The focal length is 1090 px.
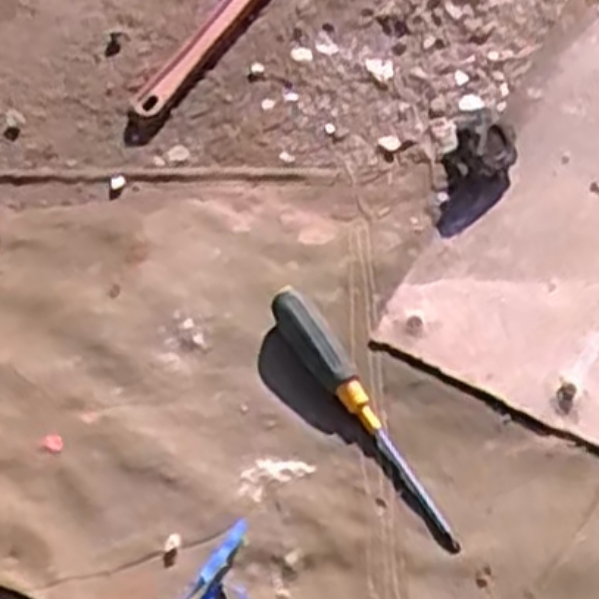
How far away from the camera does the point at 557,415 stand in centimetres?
78.1

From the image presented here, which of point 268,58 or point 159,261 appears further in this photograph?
point 268,58

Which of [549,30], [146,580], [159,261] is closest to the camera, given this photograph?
[146,580]

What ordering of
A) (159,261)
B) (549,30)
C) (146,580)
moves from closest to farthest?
(146,580) < (159,261) < (549,30)

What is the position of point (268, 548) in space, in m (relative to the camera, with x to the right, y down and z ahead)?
(-0.021, 0.169, 0.734)

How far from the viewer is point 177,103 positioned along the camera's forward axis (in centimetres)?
97.2

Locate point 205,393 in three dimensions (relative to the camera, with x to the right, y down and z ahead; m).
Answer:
(-0.070, 0.070, 0.805)

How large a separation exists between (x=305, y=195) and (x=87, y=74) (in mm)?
256

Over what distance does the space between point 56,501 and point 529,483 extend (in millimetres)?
332

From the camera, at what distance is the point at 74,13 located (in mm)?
1046

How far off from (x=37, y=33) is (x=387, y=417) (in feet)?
1.77

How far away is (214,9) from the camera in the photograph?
100.9 cm

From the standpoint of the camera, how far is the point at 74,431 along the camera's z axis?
792mm

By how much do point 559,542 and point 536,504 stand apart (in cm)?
3.1

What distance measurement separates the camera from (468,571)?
28.33 inches

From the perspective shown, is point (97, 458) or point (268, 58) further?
point (268, 58)

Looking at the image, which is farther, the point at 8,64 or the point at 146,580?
the point at 8,64

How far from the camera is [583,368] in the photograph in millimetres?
797

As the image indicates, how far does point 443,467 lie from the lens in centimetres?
76.6

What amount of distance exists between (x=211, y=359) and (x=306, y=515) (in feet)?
0.48

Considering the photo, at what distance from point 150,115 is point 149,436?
320 mm

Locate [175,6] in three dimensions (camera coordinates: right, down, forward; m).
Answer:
(-0.116, -0.273, 1.020)

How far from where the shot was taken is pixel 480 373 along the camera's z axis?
2.629ft
